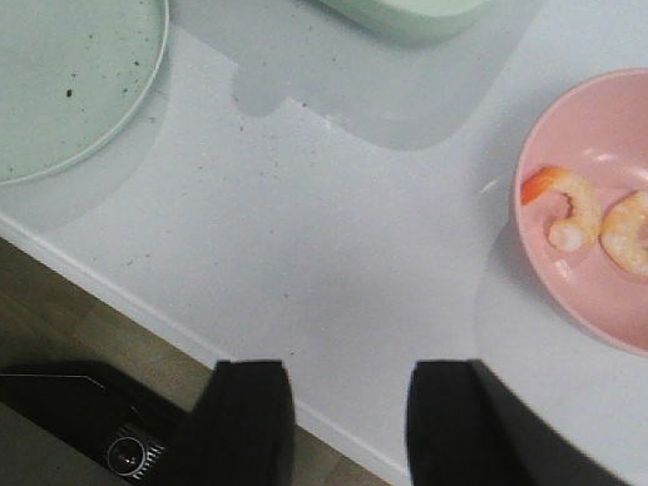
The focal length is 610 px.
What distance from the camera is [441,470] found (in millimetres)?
79

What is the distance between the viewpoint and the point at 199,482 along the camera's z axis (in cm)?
7.6

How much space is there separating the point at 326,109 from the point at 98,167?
0.125m

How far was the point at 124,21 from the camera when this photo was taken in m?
0.349

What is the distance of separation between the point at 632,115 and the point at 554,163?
0.043 m

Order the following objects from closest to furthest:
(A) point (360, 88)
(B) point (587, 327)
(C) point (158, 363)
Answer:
(B) point (587, 327) < (A) point (360, 88) < (C) point (158, 363)

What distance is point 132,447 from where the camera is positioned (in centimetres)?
93.6

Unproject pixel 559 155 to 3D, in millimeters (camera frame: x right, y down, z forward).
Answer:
(121, -45, 311)

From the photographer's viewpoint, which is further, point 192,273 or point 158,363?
point 158,363

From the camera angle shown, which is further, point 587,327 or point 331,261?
point 331,261

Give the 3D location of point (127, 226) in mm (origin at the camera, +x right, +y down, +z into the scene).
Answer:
(-101, -9, 319)

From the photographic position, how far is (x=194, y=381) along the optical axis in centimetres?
107.1

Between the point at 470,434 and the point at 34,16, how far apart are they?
0.353 meters

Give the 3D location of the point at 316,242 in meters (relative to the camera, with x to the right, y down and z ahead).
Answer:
(-0.004, 0.000, 0.321)

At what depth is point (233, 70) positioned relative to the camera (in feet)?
1.138

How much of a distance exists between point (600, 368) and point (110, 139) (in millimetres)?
279

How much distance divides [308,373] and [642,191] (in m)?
0.197

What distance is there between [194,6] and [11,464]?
0.678 m

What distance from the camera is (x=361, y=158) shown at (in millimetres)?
335

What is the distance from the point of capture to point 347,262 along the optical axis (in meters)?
0.318

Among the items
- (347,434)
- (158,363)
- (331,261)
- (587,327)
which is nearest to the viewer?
(587,327)

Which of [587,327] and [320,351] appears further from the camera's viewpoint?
[320,351]

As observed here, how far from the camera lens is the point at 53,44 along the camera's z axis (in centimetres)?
34.4
